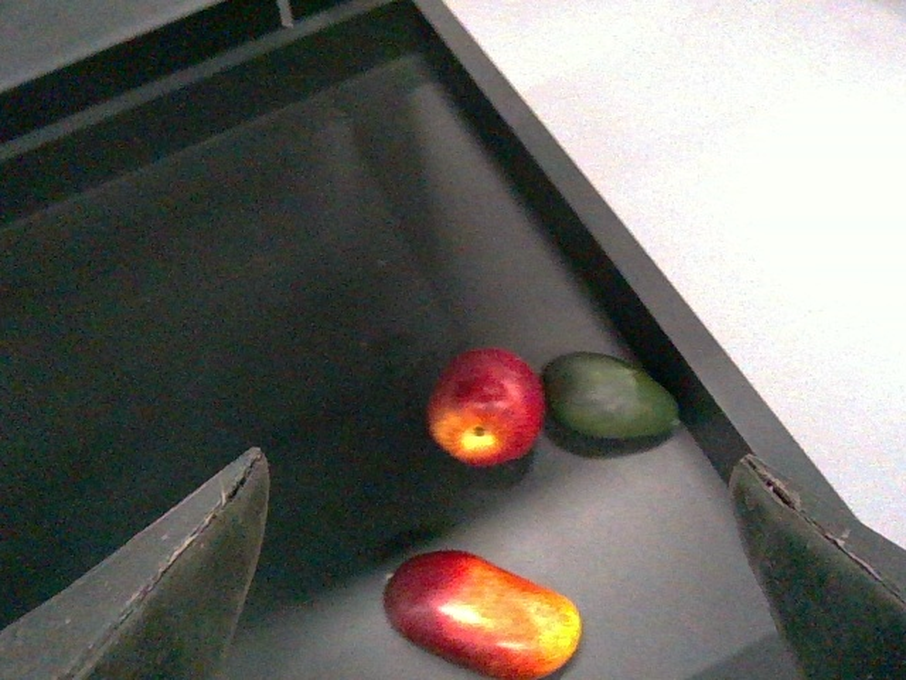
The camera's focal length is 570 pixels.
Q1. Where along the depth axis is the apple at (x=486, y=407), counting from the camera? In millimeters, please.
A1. 362 millimeters

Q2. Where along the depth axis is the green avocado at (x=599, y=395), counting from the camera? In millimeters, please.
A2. 379 millimeters

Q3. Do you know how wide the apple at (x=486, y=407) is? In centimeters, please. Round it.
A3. 8 centimeters

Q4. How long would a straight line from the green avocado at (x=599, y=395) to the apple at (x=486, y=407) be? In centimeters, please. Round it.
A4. 8 centimeters

